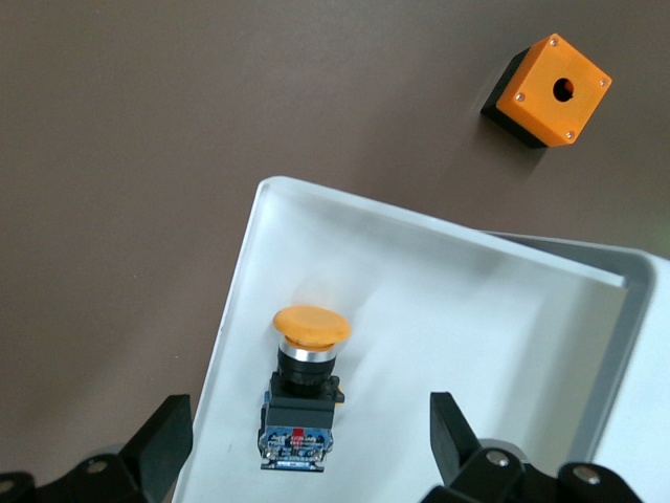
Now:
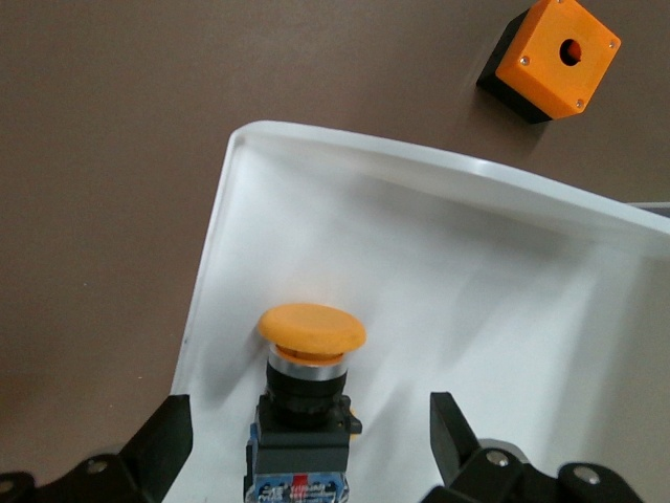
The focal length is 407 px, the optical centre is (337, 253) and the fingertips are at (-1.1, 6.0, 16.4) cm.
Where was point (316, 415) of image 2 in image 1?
[311, 386]
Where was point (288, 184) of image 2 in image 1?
[303, 219]
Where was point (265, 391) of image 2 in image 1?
[276, 368]
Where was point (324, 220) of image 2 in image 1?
[325, 245]
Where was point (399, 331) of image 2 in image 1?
[380, 330]
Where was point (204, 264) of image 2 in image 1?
[236, 274]
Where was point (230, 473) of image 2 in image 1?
[249, 428]
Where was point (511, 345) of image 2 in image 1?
[472, 346]
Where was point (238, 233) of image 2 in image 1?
[262, 253]
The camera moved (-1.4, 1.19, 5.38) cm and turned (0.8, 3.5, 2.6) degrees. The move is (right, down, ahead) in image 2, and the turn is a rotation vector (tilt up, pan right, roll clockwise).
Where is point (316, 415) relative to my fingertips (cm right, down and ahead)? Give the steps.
In image 1: (311, 386)
Lens distortion: small
With the camera's turn undone = (311, 386) rotated by (-0.8, -3.5, -2.6) degrees = (292, 395)
Parallax in x = 292 − 316 = -24 px
Pixels from centre = 292 − 337 = -45 px
Depth = (focal length × move right − pixels from centre × move ahead) ÷ parallax = (407 × (-1.4) − (-45) × 5.38) ÷ (-24) = (-569.8 − (-242.1)) ÷ (-24) = -327.7 ÷ (-24) = 13.7 cm
Right of the camera = (x − centre x) × depth ÷ focal length = (316 − 337) × 13.7 ÷ 407 = -0.7 cm
Down from the camera = (y − centre y) × depth ÷ focal length = (415 − 253) × 13.7 ÷ 407 = 5.5 cm
Offset = (right, down, depth) − fingertips = (-0.7, 5.5, 13.7) − (-1.1, 6.0, 16.4) = (0.4, -0.5, -2.7) cm
Between the fingers? maybe
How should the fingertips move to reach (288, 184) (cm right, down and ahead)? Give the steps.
In image 1: (303, 219)
Lens distortion: small
With the camera's turn undone = (303, 219) rotated by (-0.8, -3.5, -2.6) degrees = (276, 227)
Parallax in y = 227 − 184 = 43 px
Pixels from centre = 227 − 253 = -26 px
Depth = (focal length × move down − pixels from centre × move ahead) ÷ parallax = (407 × 1.19 − (-26) × 5.38) ÷ 43 = (484.33 − (-139.88)) ÷ 43 = 624.21 ÷ 43 = 14.5 cm
Right of the camera = (x − centre x) × depth ÷ focal length = (288 − 337) × 14.5 ÷ 407 = -1.7 cm
Down from the camera = (y − centre y) × depth ÷ focal length = (184 − 253) × 14.5 ÷ 407 = -2.5 cm
Offset = (right, down, depth) − fingertips = (-1.7, -2.5, 14.5) − (-1.1, 6.0, 16.4) = (-0.6, -8.5, -1.9) cm
Between the fingers? no
